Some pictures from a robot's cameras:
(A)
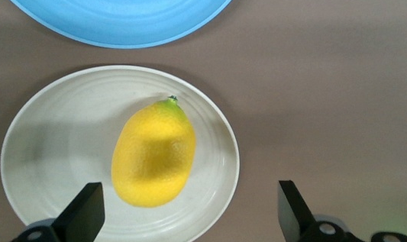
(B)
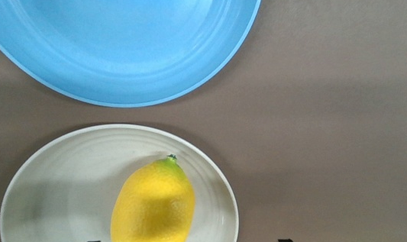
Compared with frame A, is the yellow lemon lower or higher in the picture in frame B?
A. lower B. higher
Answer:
A.
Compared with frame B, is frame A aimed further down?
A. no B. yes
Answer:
B.
